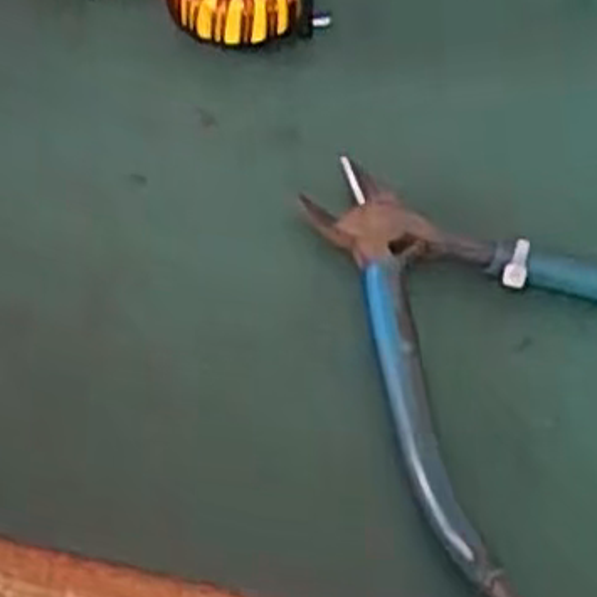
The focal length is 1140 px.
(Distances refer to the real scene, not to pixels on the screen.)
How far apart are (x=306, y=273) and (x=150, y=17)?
11.6 centimetres

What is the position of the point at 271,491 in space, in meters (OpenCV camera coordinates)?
(-0.007, 0.054, 0.316)

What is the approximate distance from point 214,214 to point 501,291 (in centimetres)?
9.0

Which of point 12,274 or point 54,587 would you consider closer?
point 54,587

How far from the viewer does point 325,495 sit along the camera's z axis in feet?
1.03

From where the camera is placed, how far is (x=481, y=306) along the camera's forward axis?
1.115 ft

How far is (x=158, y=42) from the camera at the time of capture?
39.0cm

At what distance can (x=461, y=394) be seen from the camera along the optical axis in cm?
32.6

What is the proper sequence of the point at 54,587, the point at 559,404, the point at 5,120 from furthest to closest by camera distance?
1. the point at 5,120
2. the point at 559,404
3. the point at 54,587

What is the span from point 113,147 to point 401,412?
13.1 centimetres

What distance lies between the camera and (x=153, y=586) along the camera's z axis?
0.28 metres

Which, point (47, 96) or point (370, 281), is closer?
point (370, 281)

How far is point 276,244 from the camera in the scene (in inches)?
13.83

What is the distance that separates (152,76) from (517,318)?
0.469 ft

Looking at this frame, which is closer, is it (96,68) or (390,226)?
(390,226)

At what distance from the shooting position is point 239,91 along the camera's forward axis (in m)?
0.38

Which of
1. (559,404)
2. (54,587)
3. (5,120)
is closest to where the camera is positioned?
(54,587)

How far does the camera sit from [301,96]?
38.0 cm

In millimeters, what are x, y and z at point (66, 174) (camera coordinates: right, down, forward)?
(-75, -40, 366)

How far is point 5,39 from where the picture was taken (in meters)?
0.40

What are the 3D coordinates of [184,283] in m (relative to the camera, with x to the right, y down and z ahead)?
(-0.034, -0.005, 0.342)

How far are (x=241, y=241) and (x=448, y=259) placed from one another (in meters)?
0.06

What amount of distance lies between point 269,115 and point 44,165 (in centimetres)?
7.5
